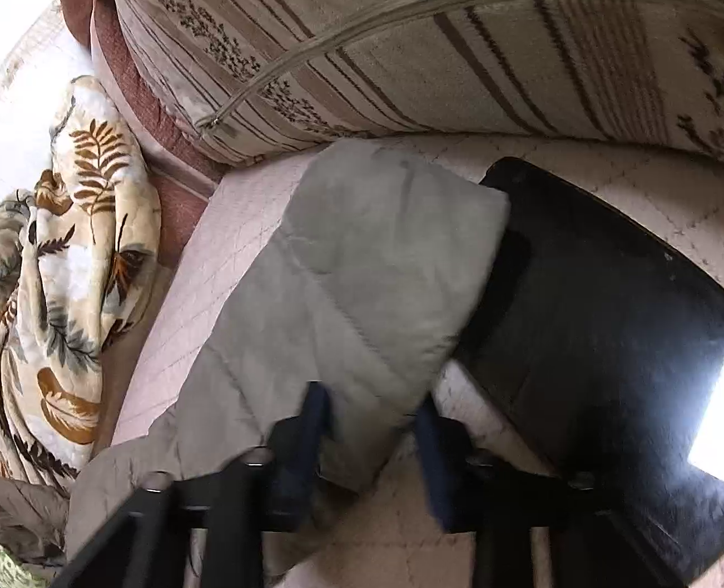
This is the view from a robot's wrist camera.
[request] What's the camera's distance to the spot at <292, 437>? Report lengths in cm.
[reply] 8 centimetres
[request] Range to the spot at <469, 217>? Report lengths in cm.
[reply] 11 centimetres
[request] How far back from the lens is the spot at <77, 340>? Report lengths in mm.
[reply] 339 millimetres
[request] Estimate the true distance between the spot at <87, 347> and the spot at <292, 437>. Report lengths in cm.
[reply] 44 centimetres
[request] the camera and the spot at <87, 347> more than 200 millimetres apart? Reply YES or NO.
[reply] YES
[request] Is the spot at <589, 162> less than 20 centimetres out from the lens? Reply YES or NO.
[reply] YES
